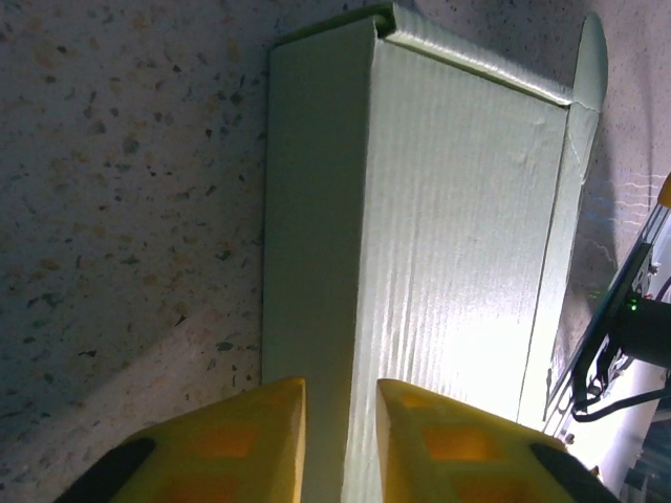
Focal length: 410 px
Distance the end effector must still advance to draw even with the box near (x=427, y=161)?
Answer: roughly 25 millimetres
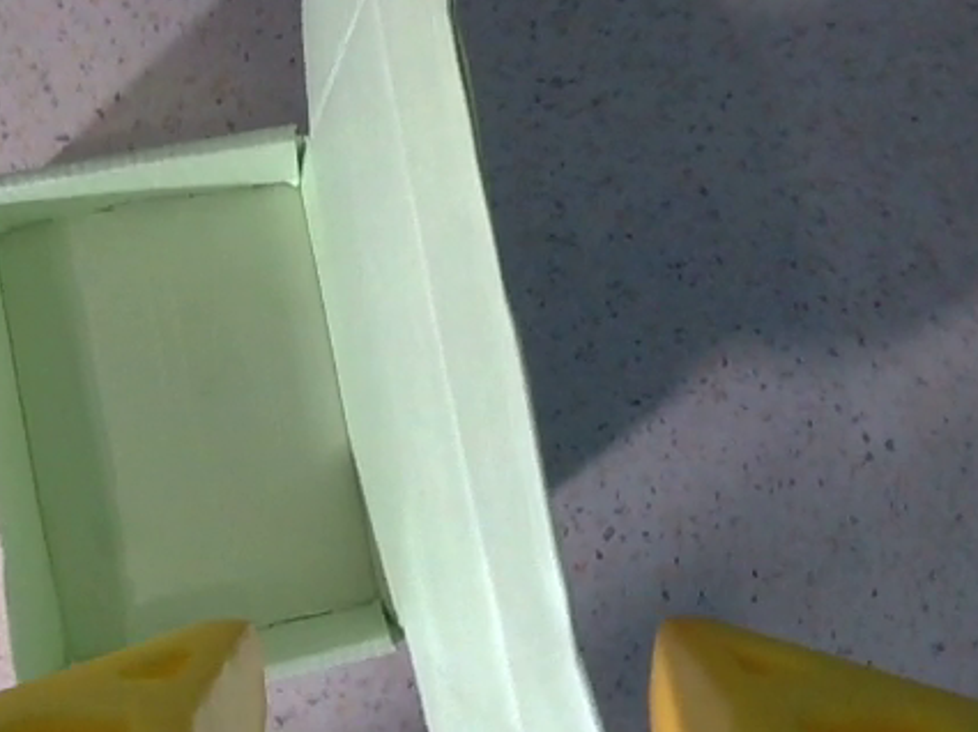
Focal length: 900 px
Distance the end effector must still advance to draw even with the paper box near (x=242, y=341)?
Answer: roughly 192 millimetres
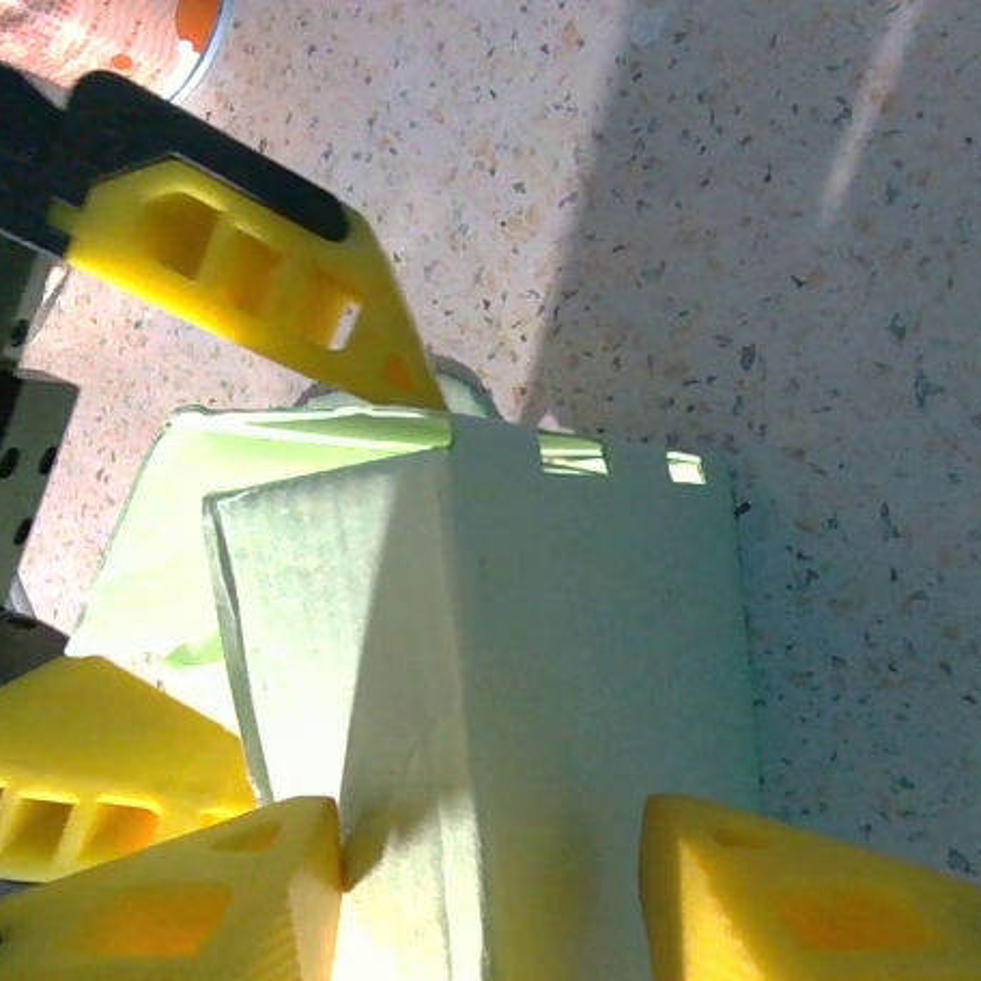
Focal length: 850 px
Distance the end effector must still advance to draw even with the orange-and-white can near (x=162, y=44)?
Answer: roughly 208 millimetres
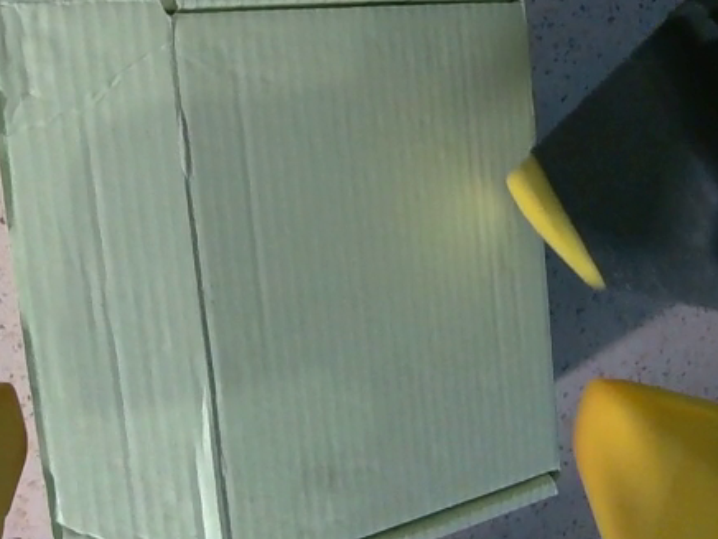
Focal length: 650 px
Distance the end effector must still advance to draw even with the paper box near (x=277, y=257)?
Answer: roughly 65 millimetres
